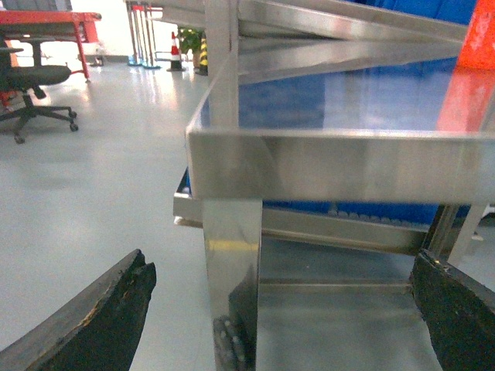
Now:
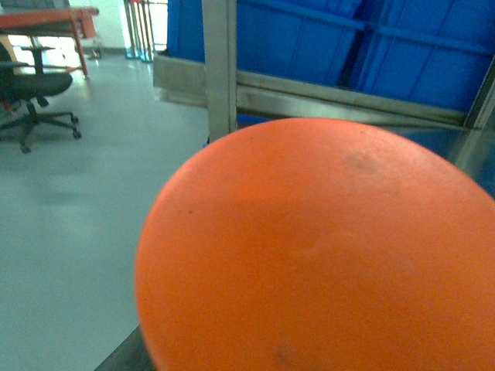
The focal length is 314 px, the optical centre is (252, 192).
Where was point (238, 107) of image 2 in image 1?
[241, 23]
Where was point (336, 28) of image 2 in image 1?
out of view
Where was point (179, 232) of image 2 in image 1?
out of view
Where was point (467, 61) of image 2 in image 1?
out of view
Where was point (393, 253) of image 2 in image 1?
out of view
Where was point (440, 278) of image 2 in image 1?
out of view
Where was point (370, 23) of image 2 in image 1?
out of view
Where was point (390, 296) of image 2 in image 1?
out of view
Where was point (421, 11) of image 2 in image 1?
out of view
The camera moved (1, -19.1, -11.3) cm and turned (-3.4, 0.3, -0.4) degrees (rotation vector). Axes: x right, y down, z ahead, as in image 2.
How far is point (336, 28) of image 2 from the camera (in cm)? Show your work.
Same point in image 1: out of view, so can't triangulate
Depth ≈ 74.6 cm
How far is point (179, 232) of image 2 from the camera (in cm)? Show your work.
Same point in image 1: out of view, so can't triangulate
Depth ≈ 7.0 cm
